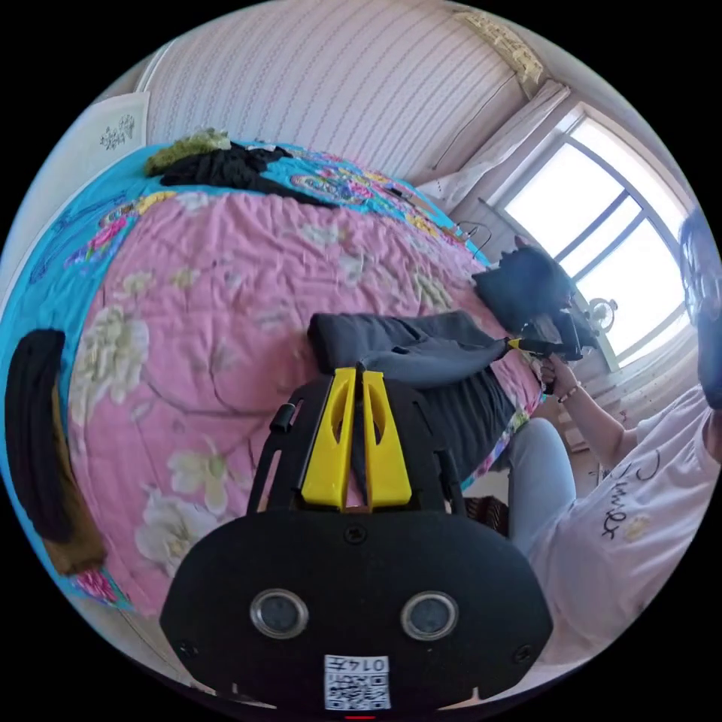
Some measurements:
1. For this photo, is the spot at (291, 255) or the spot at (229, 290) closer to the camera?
The spot at (229, 290).
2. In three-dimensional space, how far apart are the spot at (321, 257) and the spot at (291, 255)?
6.9cm.
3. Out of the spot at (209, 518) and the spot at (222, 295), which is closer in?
The spot at (209, 518).
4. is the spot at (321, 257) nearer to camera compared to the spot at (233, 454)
Nope.
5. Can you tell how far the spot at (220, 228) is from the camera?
32.0cm.
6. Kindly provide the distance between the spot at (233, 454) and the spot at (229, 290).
24.3cm.
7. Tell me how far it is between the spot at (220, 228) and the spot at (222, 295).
20.0cm.
